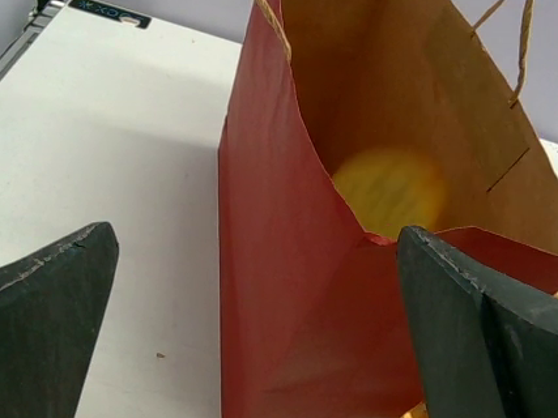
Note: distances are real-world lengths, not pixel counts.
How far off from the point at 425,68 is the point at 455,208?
116 mm

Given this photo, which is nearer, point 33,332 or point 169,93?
point 33,332

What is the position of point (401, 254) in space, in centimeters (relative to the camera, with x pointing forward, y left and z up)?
(14.8, -3.5, -1.3)

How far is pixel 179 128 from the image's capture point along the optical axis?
0.591 meters

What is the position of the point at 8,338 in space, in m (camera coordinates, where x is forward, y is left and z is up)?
(0.091, 0.048, -0.023)

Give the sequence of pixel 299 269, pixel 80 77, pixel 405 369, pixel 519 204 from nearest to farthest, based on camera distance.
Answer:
pixel 299 269, pixel 519 204, pixel 405 369, pixel 80 77

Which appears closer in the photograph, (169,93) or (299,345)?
(299,345)

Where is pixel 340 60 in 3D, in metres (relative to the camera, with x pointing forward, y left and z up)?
(0.496, -0.060, 0.145)

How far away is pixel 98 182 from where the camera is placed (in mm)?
507

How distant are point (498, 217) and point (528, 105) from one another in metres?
0.580

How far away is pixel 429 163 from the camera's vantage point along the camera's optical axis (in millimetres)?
370

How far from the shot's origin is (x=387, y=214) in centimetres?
43.1

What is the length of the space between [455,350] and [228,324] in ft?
1.033

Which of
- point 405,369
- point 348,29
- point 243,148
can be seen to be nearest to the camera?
point 405,369

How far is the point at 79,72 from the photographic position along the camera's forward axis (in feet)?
1.974

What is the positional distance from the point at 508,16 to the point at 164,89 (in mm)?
471

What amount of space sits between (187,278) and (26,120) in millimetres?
248

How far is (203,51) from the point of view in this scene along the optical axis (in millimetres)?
702

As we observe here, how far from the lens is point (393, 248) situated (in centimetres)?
21.0

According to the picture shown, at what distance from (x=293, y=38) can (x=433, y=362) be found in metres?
0.402

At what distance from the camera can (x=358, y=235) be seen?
203mm

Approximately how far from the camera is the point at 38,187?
483 mm

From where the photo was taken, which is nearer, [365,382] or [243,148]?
[365,382]
